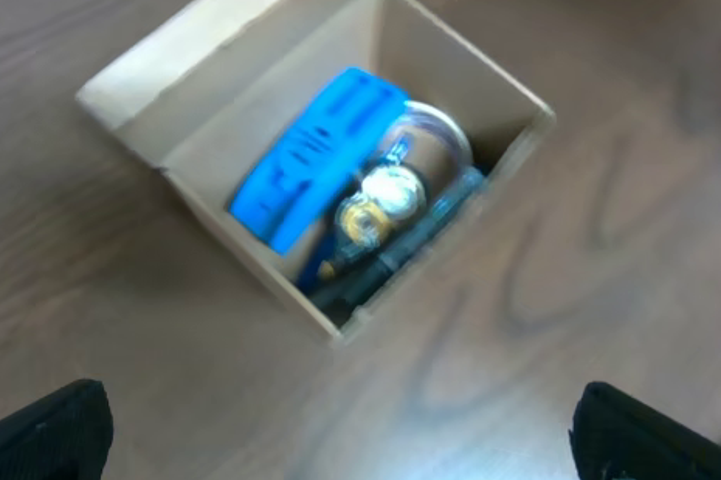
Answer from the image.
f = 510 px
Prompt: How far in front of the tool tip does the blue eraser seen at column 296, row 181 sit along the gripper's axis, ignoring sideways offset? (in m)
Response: about 0.263 m

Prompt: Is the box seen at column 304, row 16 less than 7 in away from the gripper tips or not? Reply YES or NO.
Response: NO

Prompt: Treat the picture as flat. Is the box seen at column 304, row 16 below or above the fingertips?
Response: above

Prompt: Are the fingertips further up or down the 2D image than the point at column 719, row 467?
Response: up

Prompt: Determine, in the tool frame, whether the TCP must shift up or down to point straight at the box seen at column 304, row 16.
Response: up

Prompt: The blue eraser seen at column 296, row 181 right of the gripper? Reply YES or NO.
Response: NO

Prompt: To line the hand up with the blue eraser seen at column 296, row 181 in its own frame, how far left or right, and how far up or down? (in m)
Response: 0.028 m to the left and 0.052 m down

